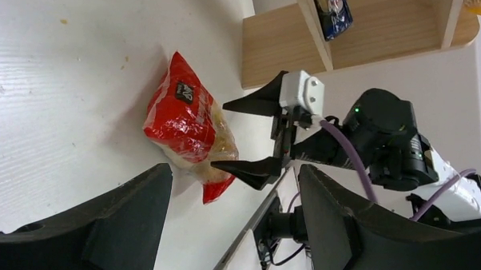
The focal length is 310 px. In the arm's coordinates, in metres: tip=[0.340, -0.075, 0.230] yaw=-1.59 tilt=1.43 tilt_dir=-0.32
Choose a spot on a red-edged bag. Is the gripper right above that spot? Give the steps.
Red-edged bag: pixel (184, 123)
Spot straight below the gripper: left of the image
Error right in the image ≈ 0.149 m
Error up in the image ≈ 0.107 m
Image right, in the arm's axes = (cos(yaw), sin(yaw)) = (cos(-1.59), sin(-1.59)) = (-0.019, -1.000)
Image up, in the arm's axes = (-sin(yaw), cos(yaw)) = (1.000, -0.019)
Move = error right × image right + error up × image up = 0.149 × (-0.019, -1.000) + 0.107 × (1.000, -0.019) = (0.104, -0.151) m
Target = tip + move = (0.340, -0.075) + (0.104, -0.151) = (0.444, -0.226) m
Distance to move = √(0.104² + (-0.151)²) = 0.183 m
Lined up (within 0.02 m)? 0.183 ≥ 0.02, so no
